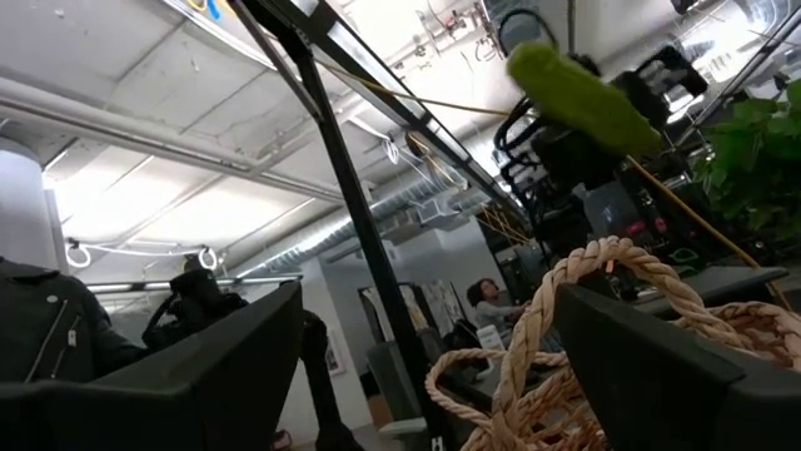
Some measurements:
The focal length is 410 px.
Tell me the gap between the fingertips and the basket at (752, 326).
around 27.4 cm
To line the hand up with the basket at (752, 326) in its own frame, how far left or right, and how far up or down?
22.2 cm to the right and 9.7 cm down
